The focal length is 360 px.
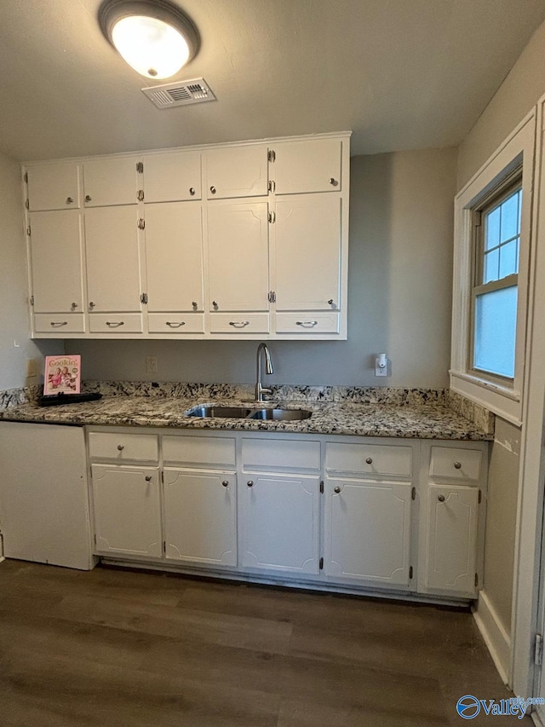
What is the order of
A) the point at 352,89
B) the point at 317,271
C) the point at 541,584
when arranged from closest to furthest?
the point at 541,584
the point at 352,89
the point at 317,271

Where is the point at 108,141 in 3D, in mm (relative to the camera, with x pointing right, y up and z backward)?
(-937, 1270, -2041)

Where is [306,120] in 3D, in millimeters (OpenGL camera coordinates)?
(174, 1253, -1844)

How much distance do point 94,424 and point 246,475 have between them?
3.01 ft

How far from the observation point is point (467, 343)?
6.76 feet

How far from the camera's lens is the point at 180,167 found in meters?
2.12

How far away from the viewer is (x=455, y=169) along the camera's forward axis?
214 cm

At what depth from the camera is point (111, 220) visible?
7.29 feet

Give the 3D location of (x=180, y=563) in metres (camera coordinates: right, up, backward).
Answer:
(-0.52, -1.13, -2.02)

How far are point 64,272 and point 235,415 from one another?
4.73 feet

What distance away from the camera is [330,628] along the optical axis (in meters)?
1.66

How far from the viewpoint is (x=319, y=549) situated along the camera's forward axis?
6.05 feet

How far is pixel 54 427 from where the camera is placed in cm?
205

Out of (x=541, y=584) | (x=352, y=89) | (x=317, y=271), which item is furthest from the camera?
(x=317, y=271)

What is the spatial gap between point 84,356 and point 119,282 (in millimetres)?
769

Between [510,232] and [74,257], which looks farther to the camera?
[74,257]

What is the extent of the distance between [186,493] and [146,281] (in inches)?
50.6

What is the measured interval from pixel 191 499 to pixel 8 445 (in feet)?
3.84

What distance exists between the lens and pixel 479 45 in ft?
4.43

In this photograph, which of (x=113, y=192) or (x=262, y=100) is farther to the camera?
(x=113, y=192)

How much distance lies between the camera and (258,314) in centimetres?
211

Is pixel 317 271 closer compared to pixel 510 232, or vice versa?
pixel 510 232

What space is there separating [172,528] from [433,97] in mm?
2545
